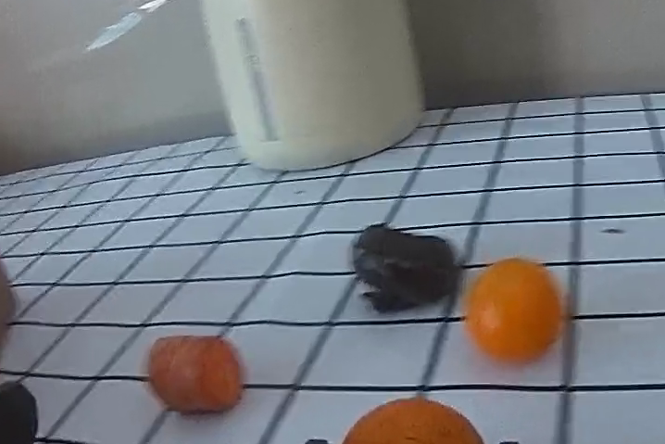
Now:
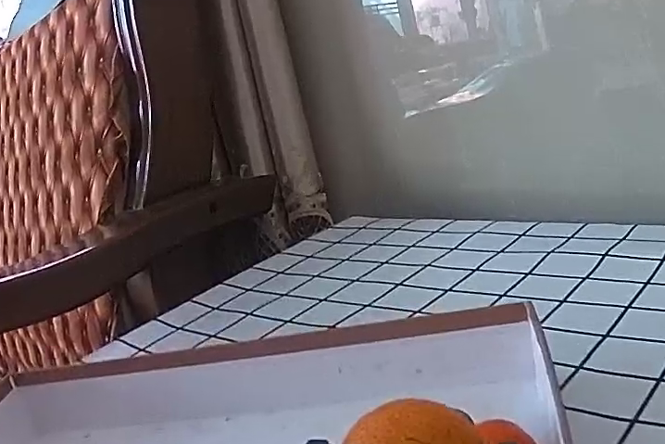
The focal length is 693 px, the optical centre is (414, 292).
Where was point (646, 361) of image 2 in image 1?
[113, 268]
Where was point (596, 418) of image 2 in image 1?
[41, 327]
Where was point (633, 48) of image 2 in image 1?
out of view
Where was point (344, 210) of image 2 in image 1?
out of view
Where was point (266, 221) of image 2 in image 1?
out of view
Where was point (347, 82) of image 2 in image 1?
out of view
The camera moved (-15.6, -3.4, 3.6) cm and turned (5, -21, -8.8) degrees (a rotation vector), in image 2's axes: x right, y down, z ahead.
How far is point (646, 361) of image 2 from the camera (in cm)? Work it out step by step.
Same point in image 1: (113, 268)
Lens distortion: too large to triangulate
Depth by eye ≈ 36.6 cm
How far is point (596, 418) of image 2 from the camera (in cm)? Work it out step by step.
Same point in image 1: (41, 327)
Lens distortion: too large to triangulate
Depth by eye ≈ 32.7 cm
